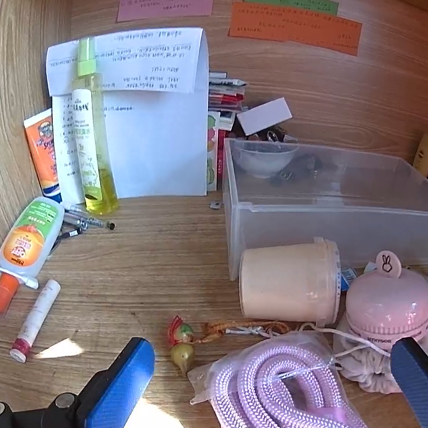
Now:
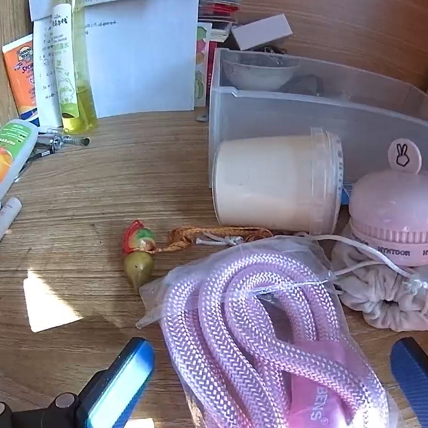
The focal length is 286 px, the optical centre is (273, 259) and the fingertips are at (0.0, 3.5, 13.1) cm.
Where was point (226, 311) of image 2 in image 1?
[259, 391]
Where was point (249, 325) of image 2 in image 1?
[276, 400]
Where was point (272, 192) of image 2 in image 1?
[285, 294]
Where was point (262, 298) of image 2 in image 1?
[284, 381]
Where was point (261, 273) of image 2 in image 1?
[281, 361]
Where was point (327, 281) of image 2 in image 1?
[330, 364]
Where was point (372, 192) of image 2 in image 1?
[363, 294]
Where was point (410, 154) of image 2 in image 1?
[392, 263]
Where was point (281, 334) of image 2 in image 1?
[298, 404]
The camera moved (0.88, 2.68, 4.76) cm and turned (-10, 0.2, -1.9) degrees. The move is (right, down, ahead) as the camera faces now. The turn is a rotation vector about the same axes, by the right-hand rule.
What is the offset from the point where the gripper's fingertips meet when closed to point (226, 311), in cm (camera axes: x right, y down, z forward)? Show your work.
Match in image 1: (259, 391)
Lens distortion: large, but it mostly cancels out here
With the camera's turn undone = (259, 391) rotated by (10, -0.2, 1.9) degrees = (256, 334)
Shift in x = 256 − 226 = 30 px
Pixels from centre = 256 − 273 = -17 px
Depth = (focal length × move right − pixels from centre × move ahead) ÷ shift = (286 × 0.88 − (-17) × 4.76) ÷ 30 = (251.68 − (-80.92)) ÷ 30 = 332.6 ÷ 30 = 11.1 cm
Right of the camera = (x − centre x) × depth ÷ focal length = (226 − 273) × 11.1 ÷ 286 = -1.8 cm
Down from the camera = (y − centre y) × depth ÷ focal length = (311 − 259) × 11.1 ÷ 286 = 2.0 cm
From the fingertips = (right, down, depth) − fingertips = (-1.8, 2.0, 11.1) − (0.0, 3.5, 13.1) = (-1.8, -1.5, -2.0) cm
Between the fingers? no
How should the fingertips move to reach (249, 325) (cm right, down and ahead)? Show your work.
Match in image 1: (276, 400)
Lens distortion: large, but it mostly cancels out here
With the camera's turn undone = (276, 400) rotated by (10, -0.2, 1.9) degrees = (271, 342)
Shift in x = 271 − 249 = 22 px
Pixels from centre = 271 − 273 = -2 px
Depth = (focal length × move right − pixels from centre × move ahead) ÷ shift = (286 × 0.88 − (-2) × 4.76) ÷ 22 = (251.68 − (-9.52)) ÷ 22 = 261.2 ÷ 22 = 11.9 cm
Right of the camera = (x − centre x) × depth ÷ focal length = (249 − 273) × 11.9 ÷ 286 = -1.0 cm
Down from the camera = (y − centre y) × depth ÷ focal length = (325 − 259) × 11.9 ÷ 286 = 2.7 cm
From the fingertips = (right, down, depth) − fingertips = (-1.0, 2.7, 11.9) − (0.0, 3.5, 13.1) = (-1.0, -0.8, -1.2) cm
Between the fingers? yes
